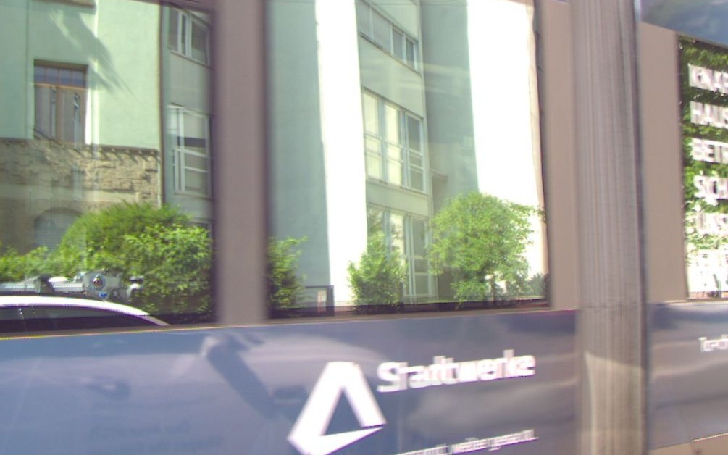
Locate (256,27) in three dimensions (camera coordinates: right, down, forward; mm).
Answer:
(-345, -604, 2231)

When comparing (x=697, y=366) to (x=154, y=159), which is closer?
(x=697, y=366)

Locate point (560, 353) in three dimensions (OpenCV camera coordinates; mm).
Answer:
(808, 509, 3118)

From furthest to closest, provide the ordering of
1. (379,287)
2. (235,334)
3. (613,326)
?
1. (235,334)
2. (613,326)
3. (379,287)

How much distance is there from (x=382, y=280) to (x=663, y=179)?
1.74m

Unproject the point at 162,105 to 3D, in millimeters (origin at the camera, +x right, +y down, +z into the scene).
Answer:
(-1356, -789, 4667)

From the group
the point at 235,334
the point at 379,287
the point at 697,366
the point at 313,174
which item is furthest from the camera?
the point at 235,334

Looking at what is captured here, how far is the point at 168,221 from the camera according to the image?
4.64 m

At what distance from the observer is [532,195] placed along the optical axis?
3314mm

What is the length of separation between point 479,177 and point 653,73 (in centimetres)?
106

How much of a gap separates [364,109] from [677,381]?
1974 mm

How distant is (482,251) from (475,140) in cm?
46

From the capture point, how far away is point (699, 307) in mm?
3828

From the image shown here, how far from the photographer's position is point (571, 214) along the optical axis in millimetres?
3219

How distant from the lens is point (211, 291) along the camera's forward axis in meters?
4.37

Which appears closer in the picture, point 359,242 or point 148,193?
point 359,242

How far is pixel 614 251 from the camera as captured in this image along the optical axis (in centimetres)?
345

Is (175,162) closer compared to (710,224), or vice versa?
(710,224)

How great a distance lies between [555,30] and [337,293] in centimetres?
155

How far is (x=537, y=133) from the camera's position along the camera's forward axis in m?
3.22

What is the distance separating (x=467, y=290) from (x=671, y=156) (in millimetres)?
1348

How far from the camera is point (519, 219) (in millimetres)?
3312

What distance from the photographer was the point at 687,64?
3844 millimetres
